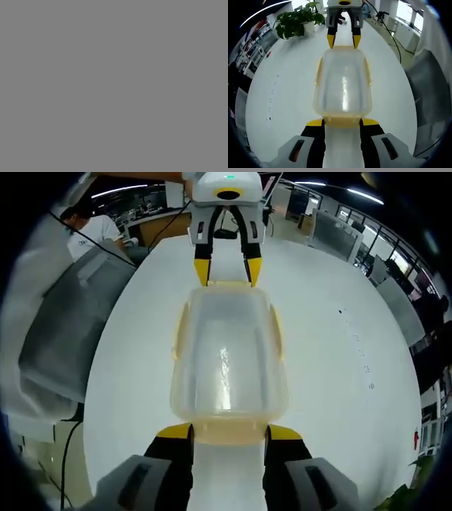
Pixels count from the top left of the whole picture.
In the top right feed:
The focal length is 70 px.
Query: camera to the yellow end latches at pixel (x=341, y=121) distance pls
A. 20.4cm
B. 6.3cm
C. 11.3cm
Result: C. 11.3cm
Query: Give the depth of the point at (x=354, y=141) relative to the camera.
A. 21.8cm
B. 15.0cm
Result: B. 15.0cm
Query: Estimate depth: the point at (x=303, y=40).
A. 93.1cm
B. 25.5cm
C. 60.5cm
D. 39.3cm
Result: D. 39.3cm
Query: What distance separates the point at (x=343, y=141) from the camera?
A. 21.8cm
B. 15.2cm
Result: B. 15.2cm
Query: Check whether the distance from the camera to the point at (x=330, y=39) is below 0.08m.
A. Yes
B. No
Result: B. No
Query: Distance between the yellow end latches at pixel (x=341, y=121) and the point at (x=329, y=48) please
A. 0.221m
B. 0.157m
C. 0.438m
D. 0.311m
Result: D. 0.311m
